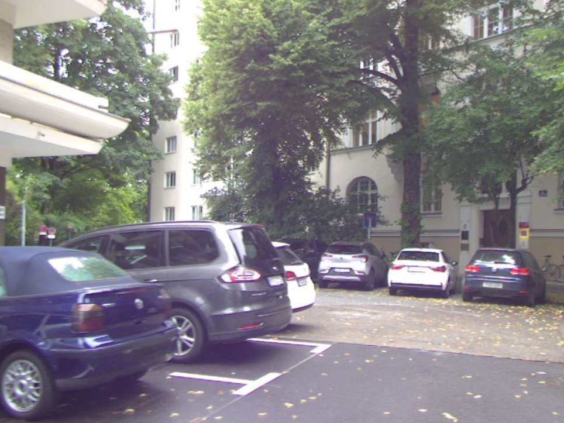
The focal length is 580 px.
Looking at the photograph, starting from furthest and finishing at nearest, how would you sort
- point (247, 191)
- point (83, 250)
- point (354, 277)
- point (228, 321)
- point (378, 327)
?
point (247, 191) > point (354, 277) > point (378, 327) > point (228, 321) > point (83, 250)

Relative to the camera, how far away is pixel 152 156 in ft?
133

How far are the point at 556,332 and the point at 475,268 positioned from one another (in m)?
5.61

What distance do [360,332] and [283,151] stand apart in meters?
23.4

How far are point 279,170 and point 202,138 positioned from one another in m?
3.94

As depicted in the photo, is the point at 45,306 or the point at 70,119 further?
the point at 70,119

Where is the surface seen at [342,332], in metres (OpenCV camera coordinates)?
(0.95, 1.85, 9.20)

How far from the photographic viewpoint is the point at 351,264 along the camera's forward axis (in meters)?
18.7

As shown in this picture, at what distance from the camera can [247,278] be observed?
23.3ft

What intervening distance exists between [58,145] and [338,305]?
677 centimetres

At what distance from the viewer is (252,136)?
79.1 feet

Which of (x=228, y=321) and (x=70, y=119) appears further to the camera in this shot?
(x=70, y=119)

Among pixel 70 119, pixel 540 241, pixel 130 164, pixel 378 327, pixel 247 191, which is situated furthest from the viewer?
pixel 130 164

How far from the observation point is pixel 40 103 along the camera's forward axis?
966 cm

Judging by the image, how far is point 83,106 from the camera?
1062cm

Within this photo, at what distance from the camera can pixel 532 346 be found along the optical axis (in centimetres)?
832

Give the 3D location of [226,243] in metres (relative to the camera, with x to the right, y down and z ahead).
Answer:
(-0.68, 0.37, 6.98)

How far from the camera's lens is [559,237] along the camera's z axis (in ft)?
79.7

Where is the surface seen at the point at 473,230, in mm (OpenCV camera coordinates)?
(8885, 853, 27492)

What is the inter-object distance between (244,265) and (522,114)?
11815 millimetres

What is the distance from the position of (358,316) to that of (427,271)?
634 centimetres

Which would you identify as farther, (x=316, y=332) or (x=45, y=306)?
(x=316, y=332)

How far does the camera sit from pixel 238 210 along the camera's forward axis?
29890mm
